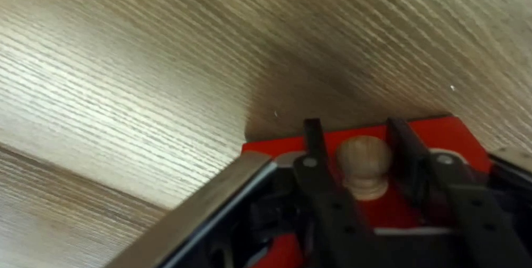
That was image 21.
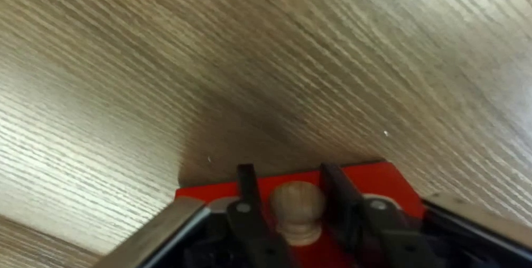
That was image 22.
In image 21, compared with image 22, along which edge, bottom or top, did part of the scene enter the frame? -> bottom
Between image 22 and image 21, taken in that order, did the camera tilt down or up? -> down
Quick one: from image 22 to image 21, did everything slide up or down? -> up
